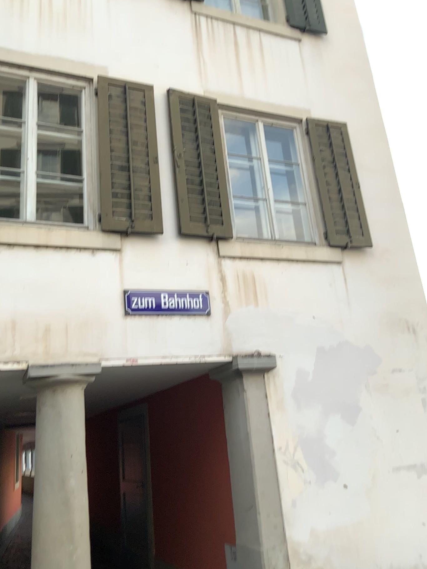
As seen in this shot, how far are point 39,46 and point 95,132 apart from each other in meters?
1.04

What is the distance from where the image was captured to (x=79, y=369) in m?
3.71

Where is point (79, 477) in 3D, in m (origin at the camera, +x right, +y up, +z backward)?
(-0.93, -1.34, -3.51)

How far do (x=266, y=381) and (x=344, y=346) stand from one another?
971 mm

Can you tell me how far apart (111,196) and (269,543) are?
9.97 ft

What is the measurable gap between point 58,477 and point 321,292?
2.84 metres

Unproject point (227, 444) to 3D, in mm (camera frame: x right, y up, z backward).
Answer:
(122, -1447, -4550)

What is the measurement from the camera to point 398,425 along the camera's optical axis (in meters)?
4.77

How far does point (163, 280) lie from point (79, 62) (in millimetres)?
2180

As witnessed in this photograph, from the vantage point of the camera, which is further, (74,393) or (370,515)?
(370,515)

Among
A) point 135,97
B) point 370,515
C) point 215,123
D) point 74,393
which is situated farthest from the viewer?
point 215,123

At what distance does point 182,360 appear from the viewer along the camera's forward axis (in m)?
4.11

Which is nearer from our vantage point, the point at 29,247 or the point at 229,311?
the point at 29,247

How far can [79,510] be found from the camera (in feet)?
11.3

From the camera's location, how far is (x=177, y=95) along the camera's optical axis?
16.1ft

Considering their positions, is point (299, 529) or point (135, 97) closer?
point (299, 529)

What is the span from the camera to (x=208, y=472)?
188 inches

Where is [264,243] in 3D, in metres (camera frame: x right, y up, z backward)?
(0.49, 0.40, -4.84)

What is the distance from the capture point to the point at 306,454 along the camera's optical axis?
4.29 meters

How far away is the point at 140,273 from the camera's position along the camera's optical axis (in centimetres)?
416

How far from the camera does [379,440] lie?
15.2ft

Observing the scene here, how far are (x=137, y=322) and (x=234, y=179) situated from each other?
6.04 ft

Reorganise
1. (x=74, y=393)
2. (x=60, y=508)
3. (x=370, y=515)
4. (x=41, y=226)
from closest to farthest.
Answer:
(x=60, y=508) → (x=74, y=393) → (x=41, y=226) → (x=370, y=515)
